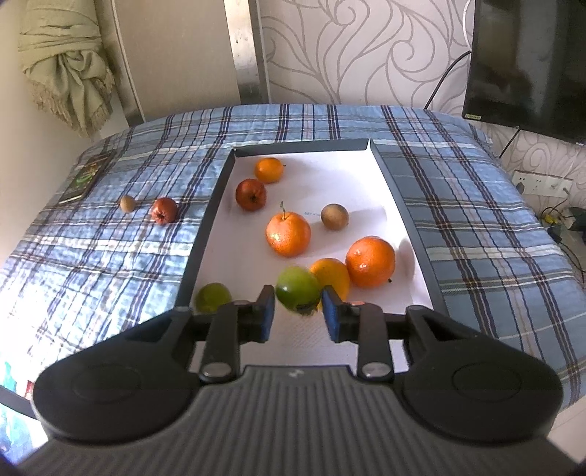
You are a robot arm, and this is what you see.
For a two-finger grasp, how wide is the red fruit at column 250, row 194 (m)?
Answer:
0.03
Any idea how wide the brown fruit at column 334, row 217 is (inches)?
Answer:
1
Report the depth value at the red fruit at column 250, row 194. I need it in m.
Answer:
0.28
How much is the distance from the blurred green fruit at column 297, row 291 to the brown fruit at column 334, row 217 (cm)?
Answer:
13
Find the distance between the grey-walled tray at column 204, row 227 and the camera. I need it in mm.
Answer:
232
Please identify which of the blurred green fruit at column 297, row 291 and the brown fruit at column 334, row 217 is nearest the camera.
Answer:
blurred green fruit
